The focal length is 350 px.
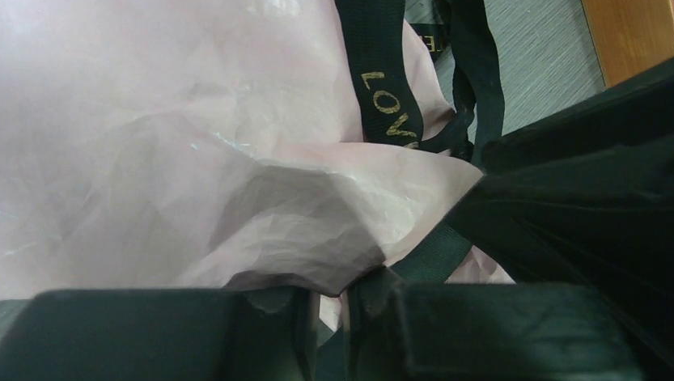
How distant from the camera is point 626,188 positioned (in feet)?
0.205

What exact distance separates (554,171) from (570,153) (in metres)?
0.030

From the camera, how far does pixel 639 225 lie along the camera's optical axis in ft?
0.227

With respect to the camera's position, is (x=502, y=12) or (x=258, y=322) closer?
(x=258, y=322)

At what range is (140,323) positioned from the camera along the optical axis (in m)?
0.032

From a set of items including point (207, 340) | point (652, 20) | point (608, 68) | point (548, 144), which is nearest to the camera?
point (207, 340)

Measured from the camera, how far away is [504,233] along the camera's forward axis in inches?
4.06

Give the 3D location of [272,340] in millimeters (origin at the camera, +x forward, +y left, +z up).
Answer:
(49, 9, -21)

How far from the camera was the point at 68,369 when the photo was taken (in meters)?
0.029

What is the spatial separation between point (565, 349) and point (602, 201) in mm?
52

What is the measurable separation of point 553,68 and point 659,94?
199 millimetres

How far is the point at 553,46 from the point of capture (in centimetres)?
25.1

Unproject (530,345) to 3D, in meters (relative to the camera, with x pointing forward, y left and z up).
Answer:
(0.030, -0.017, -0.014)

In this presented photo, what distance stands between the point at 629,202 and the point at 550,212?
1.9 centimetres

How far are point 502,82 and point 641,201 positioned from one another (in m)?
0.197

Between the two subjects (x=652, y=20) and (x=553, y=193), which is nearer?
(x=553, y=193)

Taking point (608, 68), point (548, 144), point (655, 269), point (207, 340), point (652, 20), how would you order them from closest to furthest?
1. point (207, 340)
2. point (655, 269)
3. point (548, 144)
4. point (652, 20)
5. point (608, 68)

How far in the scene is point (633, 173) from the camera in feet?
0.204

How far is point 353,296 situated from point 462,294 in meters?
0.050

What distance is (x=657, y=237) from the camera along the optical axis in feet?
0.224

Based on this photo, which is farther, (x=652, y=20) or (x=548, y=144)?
(x=652, y=20)

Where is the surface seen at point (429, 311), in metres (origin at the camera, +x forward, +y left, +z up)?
(0.032, -0.009, -0.011)

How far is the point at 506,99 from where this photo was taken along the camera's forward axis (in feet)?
0.780
